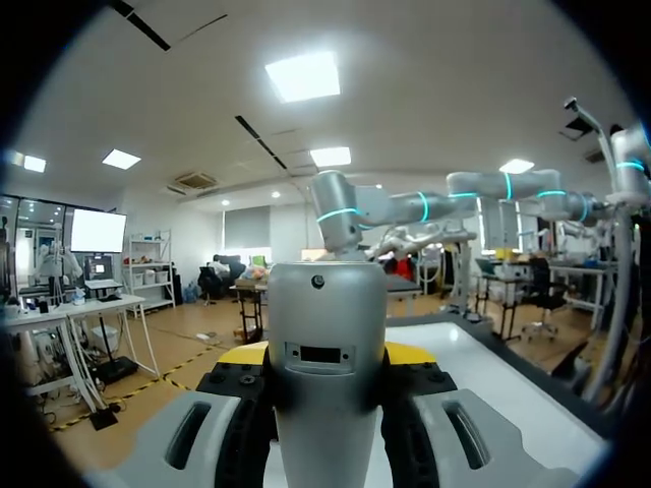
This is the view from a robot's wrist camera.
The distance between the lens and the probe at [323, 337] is 7 cm.
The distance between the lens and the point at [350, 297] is 7 cm.
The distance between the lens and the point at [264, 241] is 548 cm.
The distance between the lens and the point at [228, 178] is 373 cm.
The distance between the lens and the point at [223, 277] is 519 cm.
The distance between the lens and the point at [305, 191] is 480 cm.
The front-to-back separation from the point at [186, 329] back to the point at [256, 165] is 81 cm.
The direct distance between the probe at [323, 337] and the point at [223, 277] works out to 589 cm.
